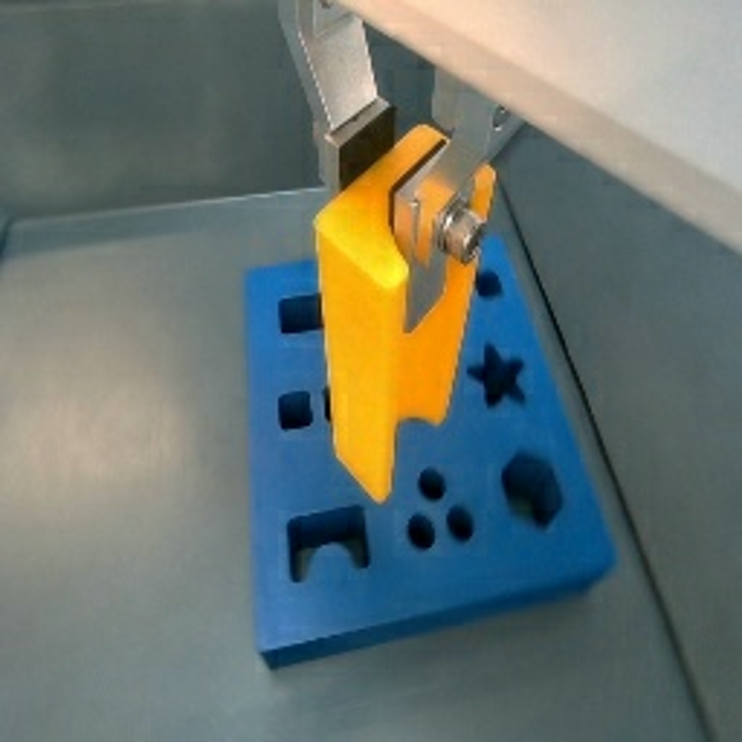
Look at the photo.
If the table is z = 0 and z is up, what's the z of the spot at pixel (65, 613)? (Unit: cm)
0.0 centimeters
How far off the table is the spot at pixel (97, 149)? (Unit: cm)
5.0 centimeters
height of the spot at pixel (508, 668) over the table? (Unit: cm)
0.0 centimeters
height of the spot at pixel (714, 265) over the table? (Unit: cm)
11.8 centimeters
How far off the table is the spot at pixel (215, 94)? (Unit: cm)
8.2 centimeters
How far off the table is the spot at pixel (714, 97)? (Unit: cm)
29.9 centimeters
